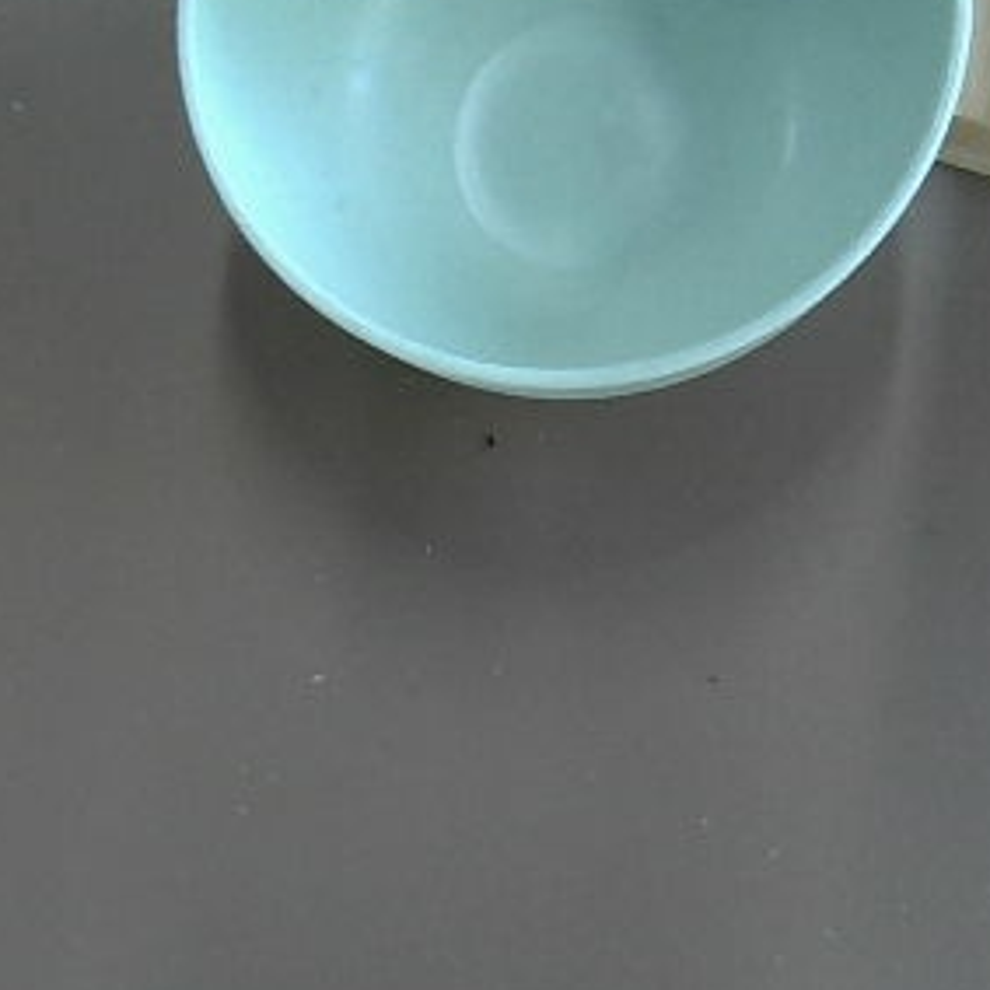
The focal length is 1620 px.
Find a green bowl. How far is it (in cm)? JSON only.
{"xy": [561, 106], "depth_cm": 32.6}
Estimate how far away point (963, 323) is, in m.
0.318
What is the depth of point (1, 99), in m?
0.339
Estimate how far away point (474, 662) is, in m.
0.318
